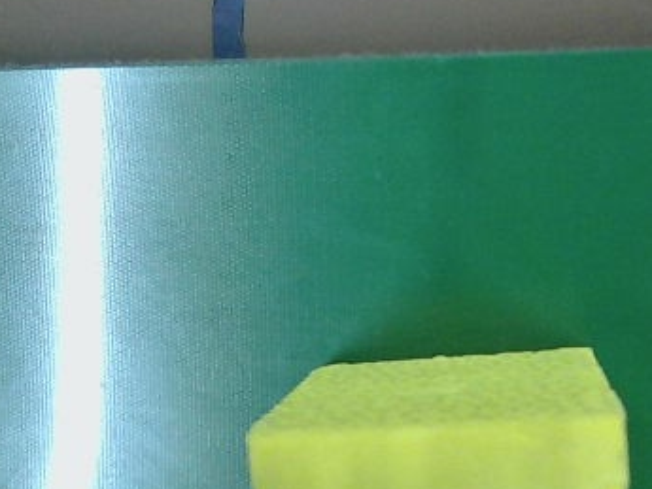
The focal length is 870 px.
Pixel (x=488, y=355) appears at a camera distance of 18.5 cm.
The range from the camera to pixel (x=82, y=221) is 20.6 cm.
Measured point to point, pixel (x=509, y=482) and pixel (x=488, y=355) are 5.2 cm apart.
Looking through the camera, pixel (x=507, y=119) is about 18.3 cm away.
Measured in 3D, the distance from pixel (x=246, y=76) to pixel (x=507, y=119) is 5.8 cm.
